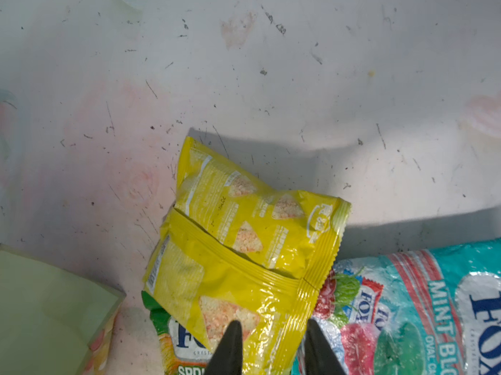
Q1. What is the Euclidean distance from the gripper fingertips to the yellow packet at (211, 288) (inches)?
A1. 3 inches

